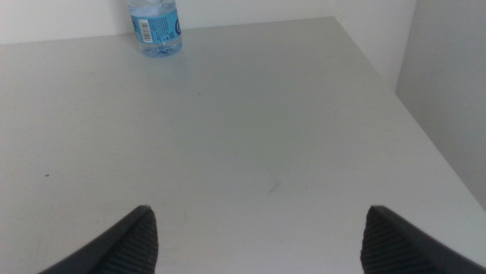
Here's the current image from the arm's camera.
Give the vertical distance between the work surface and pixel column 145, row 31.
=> 4.0 cm
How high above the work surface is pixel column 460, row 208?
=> 0.0 cm
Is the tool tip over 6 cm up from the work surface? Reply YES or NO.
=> YES
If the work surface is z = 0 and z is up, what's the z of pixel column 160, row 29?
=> 4.0 cm
